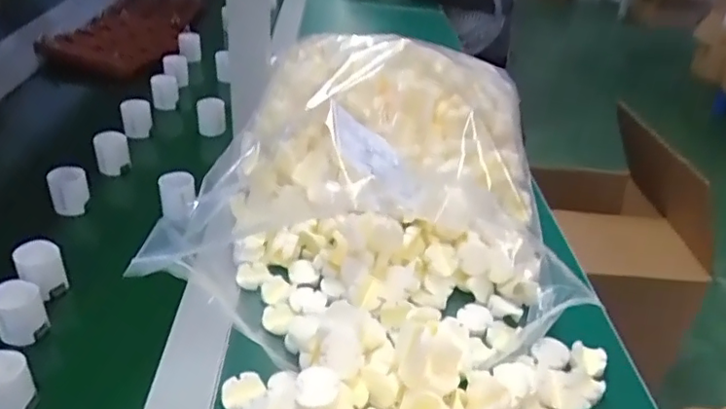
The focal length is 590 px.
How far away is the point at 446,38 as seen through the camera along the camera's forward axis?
135.7 centimetres

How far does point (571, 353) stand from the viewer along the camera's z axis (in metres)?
0.418

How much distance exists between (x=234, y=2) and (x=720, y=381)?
1.534 metres

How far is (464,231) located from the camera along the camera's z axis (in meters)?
0.480

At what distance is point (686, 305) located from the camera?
1.160 metres

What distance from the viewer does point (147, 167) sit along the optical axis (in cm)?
66.8

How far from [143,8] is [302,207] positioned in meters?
0.739

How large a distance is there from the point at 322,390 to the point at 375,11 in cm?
120.7

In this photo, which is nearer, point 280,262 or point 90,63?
point 280,262

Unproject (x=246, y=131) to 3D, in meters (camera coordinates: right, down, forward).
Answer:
(-0.107, -0.067, 0.547)

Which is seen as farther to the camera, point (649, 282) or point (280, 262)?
point (649, 282)

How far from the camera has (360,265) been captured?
450 millimetres

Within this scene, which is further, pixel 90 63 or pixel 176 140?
pixel 90 63

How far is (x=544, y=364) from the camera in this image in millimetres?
407

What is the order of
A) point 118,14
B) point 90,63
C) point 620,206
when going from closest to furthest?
1. point 90,63
2. point 118,14
3. point 620,206

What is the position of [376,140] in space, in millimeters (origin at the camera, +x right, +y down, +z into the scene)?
(10, -46, 425)

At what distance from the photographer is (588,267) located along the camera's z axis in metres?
1.228

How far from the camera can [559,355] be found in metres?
0.416

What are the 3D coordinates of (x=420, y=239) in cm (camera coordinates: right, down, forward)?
(4.9, 2.9, 49.4)

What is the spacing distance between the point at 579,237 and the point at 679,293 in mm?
217

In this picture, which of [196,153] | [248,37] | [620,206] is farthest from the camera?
[620,206]

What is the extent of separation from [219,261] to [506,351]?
221 mm

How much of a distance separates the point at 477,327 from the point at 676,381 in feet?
4.339
